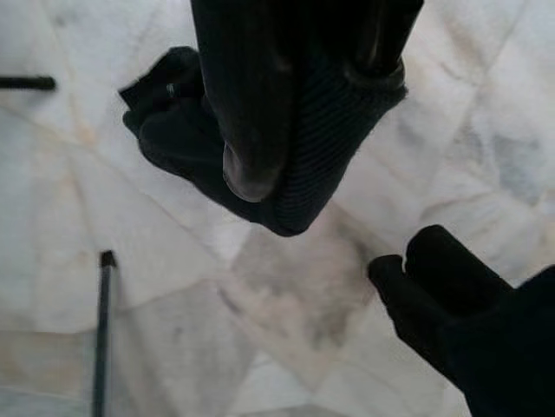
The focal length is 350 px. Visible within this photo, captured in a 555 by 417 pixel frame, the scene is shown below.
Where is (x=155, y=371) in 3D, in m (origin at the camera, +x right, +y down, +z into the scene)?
(-0.265, 0.343, 0.745)

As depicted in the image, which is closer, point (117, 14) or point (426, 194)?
point (117, 14)

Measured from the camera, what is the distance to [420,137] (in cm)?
69.3

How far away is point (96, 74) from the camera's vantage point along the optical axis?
0.594 meters

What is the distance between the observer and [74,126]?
1.987ft

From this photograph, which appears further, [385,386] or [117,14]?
[385,386]

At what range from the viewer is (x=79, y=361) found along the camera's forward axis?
0.750 meters

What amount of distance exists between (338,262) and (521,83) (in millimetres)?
523

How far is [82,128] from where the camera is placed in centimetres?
60.8

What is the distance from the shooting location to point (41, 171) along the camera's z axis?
2.020ft

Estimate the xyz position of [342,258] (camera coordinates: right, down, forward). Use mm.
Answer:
(135, 95, 727)

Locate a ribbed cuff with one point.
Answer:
(347, 122)

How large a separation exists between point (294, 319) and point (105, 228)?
1.393 feet

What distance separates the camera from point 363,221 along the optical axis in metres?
0.712

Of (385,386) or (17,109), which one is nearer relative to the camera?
(17,109)

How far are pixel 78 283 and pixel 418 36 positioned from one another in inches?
32.04

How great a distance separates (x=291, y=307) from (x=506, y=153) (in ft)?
1.843

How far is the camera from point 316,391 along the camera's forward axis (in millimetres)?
802
